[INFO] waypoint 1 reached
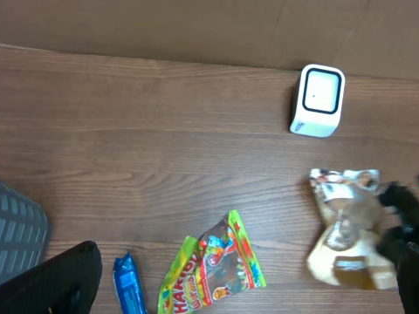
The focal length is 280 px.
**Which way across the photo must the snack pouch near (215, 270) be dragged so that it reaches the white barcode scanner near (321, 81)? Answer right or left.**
right

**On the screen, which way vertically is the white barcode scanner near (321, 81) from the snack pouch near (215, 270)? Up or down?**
up

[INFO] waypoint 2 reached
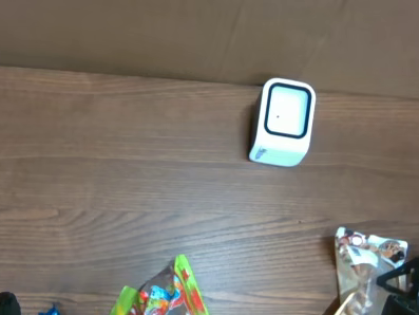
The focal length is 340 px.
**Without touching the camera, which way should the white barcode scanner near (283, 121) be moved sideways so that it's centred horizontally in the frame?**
left

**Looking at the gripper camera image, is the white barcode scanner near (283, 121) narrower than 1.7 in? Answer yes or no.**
no

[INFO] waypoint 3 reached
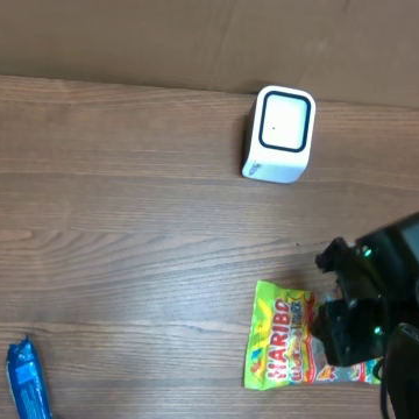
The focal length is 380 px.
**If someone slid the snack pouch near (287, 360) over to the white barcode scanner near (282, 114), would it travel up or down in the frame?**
up

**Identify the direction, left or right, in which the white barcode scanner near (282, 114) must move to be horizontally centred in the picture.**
left

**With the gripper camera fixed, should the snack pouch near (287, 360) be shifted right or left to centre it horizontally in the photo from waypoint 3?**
left

